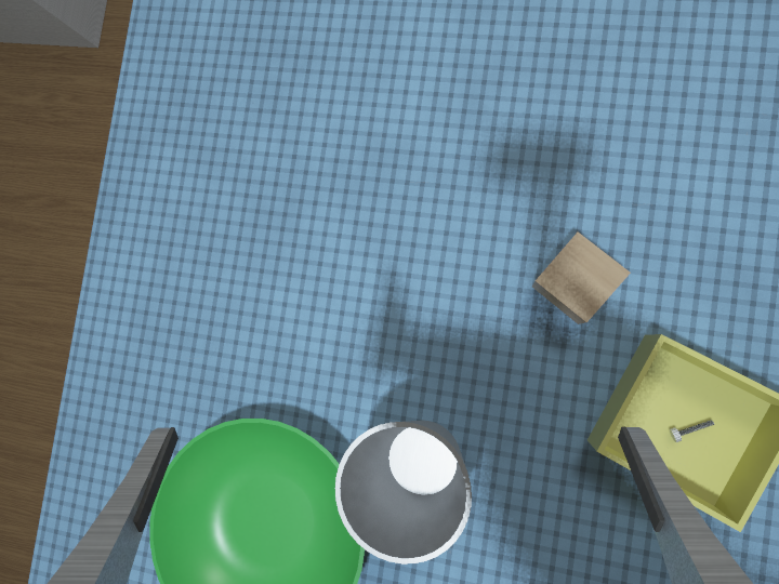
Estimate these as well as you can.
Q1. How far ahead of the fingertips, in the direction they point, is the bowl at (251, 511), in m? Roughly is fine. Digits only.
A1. 0.16

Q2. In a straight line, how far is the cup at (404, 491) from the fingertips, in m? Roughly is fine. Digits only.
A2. 0.30

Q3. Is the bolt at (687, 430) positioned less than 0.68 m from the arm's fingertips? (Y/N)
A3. Y

